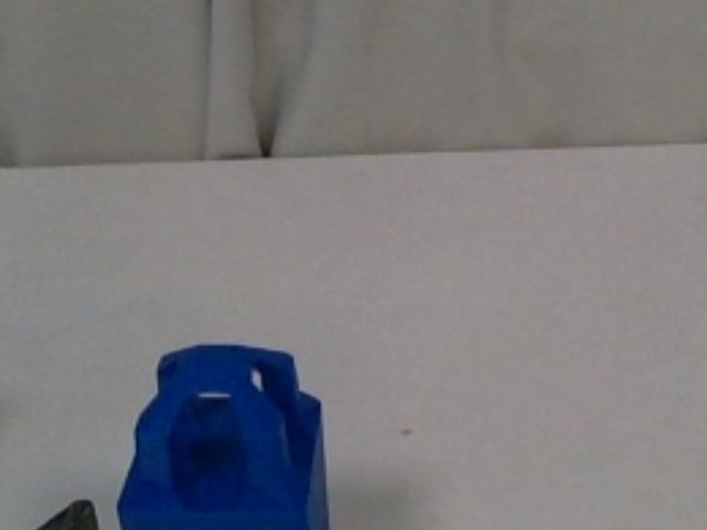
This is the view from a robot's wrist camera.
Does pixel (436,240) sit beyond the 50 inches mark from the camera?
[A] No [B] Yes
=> [A] No
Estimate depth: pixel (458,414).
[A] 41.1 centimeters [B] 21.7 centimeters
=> [A] 41.1 centimeters
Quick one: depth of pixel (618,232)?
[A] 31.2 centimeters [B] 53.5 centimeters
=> [B] 53.5 centimeters
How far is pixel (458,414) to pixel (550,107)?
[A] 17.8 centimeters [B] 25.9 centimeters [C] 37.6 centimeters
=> [B] 25.9 centimeters
